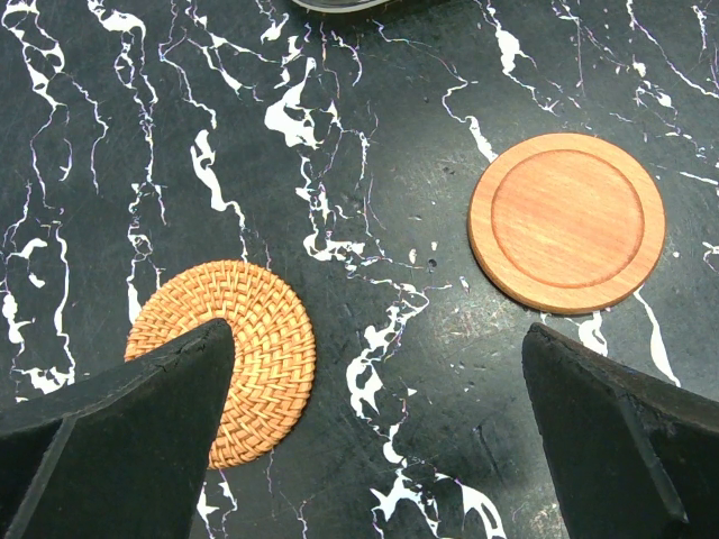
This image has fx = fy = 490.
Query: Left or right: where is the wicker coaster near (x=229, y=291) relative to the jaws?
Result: left
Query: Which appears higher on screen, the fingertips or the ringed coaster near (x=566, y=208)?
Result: the ringed coaster near (x=566, y=208)
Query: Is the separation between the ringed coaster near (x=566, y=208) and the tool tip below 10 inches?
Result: yes
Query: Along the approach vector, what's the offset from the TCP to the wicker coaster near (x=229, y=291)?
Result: 6.5 centimetres
